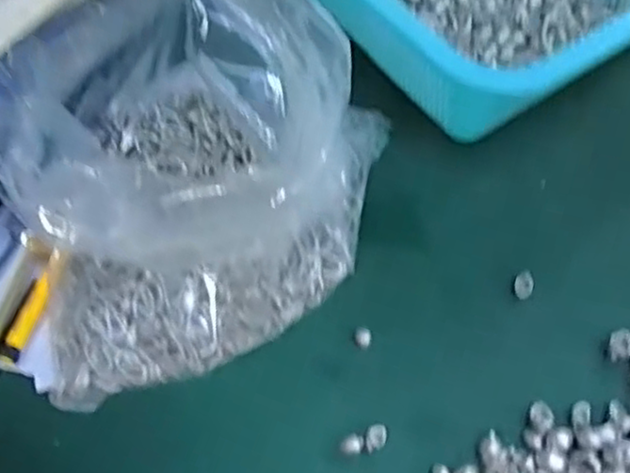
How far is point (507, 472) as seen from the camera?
0.930ft

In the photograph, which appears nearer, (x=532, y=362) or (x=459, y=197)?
(x=532, y=362)

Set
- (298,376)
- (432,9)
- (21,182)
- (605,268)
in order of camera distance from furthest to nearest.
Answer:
1. (432,9)
2. (605,268)
3. (298,376)
4. (21,182)

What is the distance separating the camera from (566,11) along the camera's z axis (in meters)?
0.414

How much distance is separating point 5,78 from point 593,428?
11.21 inches

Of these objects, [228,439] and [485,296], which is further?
[485,296]

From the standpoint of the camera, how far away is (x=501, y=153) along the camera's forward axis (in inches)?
14.68

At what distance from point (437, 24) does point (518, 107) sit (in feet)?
0.229

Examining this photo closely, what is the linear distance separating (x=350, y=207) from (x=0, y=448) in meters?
0.190

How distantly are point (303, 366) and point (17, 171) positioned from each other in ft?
0.469

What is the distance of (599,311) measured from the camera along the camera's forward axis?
33.1 cm

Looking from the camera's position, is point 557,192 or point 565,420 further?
point 557,192

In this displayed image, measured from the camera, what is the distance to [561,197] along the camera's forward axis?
36.3 centimetres

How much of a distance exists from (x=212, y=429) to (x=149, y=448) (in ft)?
0.093

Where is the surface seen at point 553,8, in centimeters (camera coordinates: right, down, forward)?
(13.1, -12.4, 41.3)

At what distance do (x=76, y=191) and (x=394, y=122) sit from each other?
6.99 inches

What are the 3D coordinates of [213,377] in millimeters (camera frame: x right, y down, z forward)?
(-45, 62, 302)

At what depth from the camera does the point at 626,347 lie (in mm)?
314

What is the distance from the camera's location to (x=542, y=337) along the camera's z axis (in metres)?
0.322

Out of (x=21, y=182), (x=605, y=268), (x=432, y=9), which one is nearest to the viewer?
(x=21, y=182)

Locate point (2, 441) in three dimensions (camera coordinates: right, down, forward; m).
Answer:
(-0.133, 0.087, 0.285)

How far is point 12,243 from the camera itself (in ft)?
1.042

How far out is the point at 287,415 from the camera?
29.7 cm
